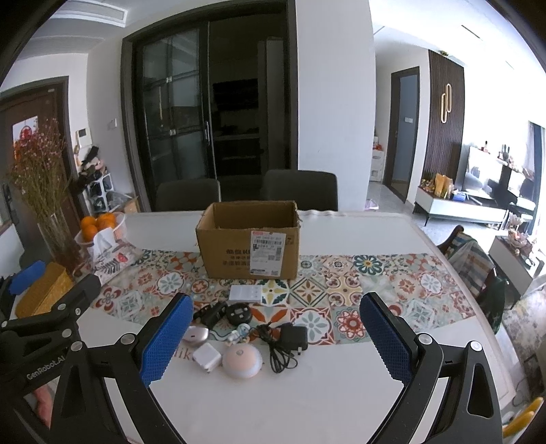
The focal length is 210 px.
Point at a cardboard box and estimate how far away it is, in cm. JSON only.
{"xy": [248, 248], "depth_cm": 46.4}
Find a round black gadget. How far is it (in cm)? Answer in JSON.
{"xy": [240, 313], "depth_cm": 41.1}
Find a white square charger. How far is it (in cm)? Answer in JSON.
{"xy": [206, 356], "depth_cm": 32.0}
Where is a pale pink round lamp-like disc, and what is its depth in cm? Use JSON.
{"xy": [242, 362], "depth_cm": 31.0}
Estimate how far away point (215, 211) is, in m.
0.572
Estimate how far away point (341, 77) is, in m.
1.172
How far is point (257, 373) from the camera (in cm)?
32.2
